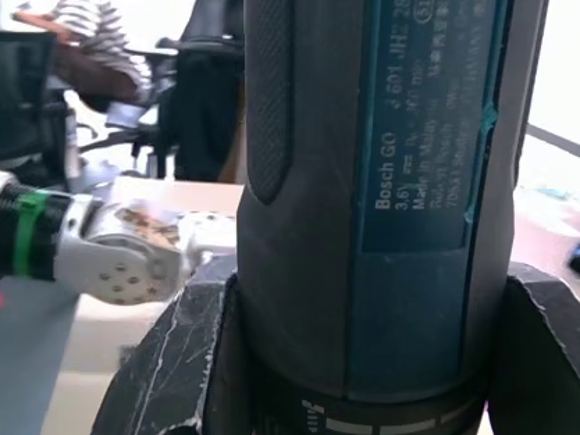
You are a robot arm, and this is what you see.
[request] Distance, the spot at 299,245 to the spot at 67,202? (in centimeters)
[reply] ~29.8 centimeters
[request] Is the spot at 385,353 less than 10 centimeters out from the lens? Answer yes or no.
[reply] Yes.
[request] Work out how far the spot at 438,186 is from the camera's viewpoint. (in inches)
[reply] That's 2.4 inches.
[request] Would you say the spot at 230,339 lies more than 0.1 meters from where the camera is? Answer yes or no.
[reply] No.
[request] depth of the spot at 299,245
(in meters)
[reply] It's 0.065 meters away.
